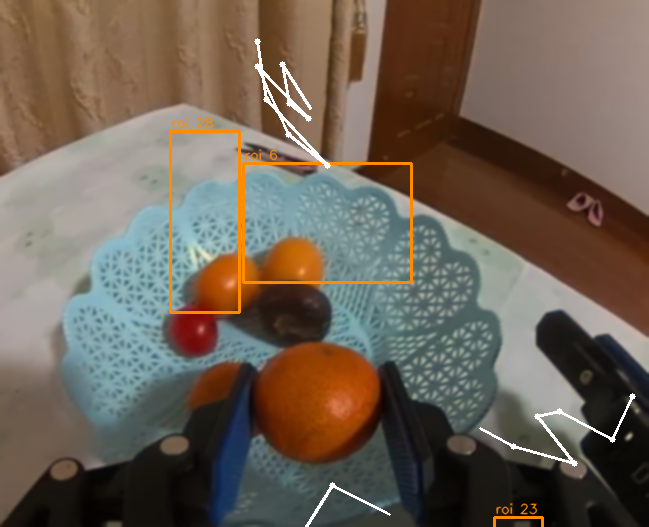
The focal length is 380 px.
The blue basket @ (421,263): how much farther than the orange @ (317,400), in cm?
13.2 centimetres more distance.
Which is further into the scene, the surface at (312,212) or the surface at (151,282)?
The surface at (312,212) is more distant.
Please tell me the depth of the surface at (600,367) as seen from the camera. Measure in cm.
10.0 centimetres from the camera.
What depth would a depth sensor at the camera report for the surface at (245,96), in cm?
Depth: 78.6 centimetres.
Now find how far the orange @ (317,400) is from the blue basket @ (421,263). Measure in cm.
Approximately 14.9 centimetres.
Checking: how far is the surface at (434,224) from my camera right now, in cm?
The camera is 22.0 centimetres from the surface at (434,224).
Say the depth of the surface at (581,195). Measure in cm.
The surface at (581,195) sits about 190.9 centimetres away.
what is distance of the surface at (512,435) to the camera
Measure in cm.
17.9 centimetres, roughly.
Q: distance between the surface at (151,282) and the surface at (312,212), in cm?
roughly 11.5 centimetres
